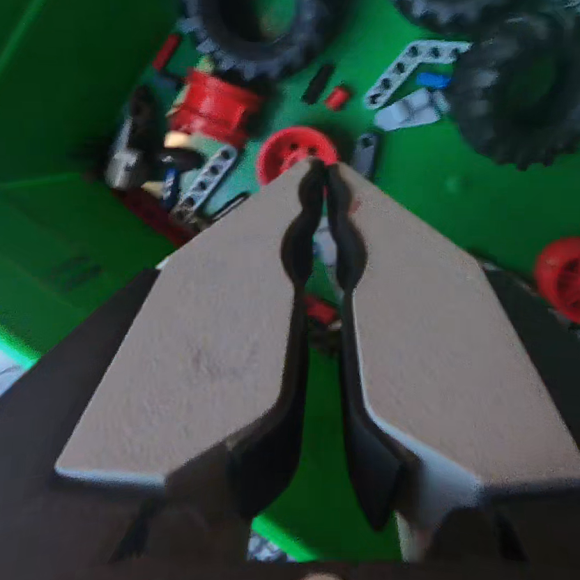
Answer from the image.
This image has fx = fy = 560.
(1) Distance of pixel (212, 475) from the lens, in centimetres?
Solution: It's 7.0 cm away.
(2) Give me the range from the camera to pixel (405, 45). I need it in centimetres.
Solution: Depth: 20.7 cm.
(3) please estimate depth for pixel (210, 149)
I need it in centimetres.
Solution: It's roughly 23.1 cm from the lens.
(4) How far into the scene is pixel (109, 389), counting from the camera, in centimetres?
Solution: 7.9 cm.
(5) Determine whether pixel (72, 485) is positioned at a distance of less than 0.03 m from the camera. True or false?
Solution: false
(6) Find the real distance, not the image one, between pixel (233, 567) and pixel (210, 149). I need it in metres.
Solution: Around 0.195 m.
